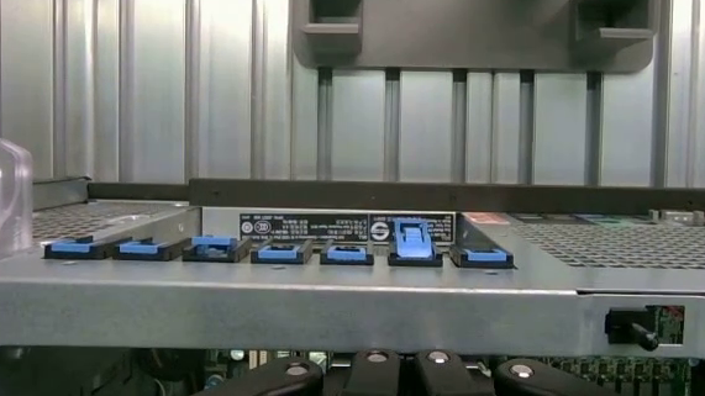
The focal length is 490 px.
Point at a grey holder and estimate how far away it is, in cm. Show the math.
Position in the image: (614, 14)
Edges: (571, 19), (656, 19)
Apparent span = 656 - 571 = 85 px
Actual span ≈ 4.5 cm
Distance from the camera = focal length * actual span / apparent span = 490 * 4.5 / 85 = 25.9 cm
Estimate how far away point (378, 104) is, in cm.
28.9
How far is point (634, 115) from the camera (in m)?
0.288
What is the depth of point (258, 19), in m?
0.288
